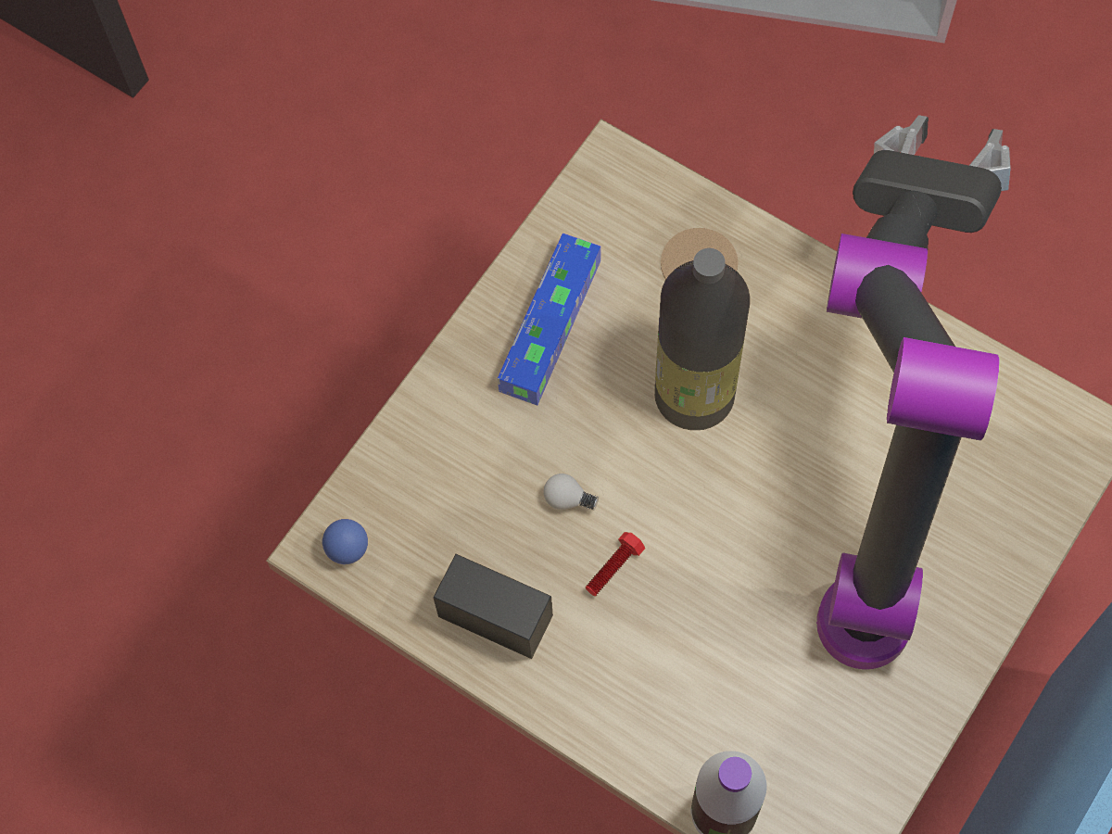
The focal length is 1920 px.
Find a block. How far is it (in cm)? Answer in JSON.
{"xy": [493, 606], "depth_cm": 193.4}
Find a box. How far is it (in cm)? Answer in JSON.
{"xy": [549, 319], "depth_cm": 209.2}
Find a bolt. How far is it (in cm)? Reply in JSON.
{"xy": [615, 562], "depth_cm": 200.4}
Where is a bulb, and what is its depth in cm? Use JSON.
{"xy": [567, 493], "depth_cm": 201.6}
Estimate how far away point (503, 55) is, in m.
3.30
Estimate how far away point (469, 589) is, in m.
1.94
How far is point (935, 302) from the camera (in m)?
3.10
